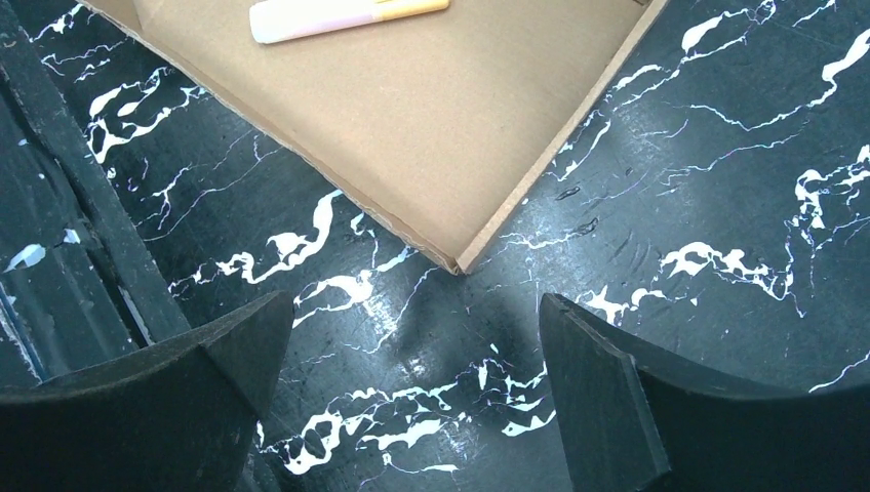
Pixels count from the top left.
Measure the sideways offset of the pink highlighter from the jaws. Report lengths in cm. 7.8 to the left
Given the gripper's current pointing direction, how far ahead of the fingertips is the brown corrugated cardboard box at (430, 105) in cm? Number only. 14.7
how much further forward from the jaw tips to the pink highlighter
Report lengths in cm. Number only. 18.8
How far should the hand move laterally to line up with the brown corrugated cardboard box in cm? 0.7 to the right
